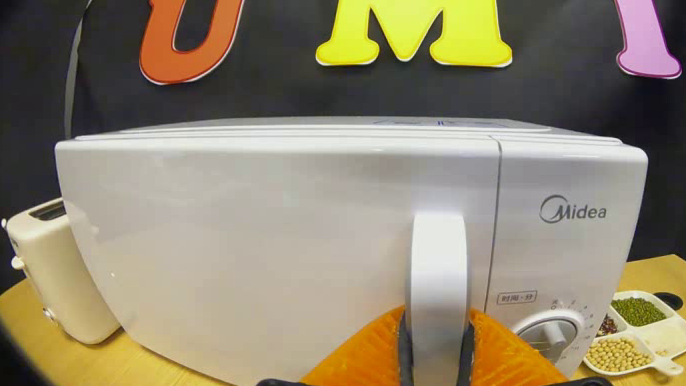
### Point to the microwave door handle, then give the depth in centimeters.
(437,297), 11.0cm

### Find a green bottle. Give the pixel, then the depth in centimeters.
No green bottle visible.

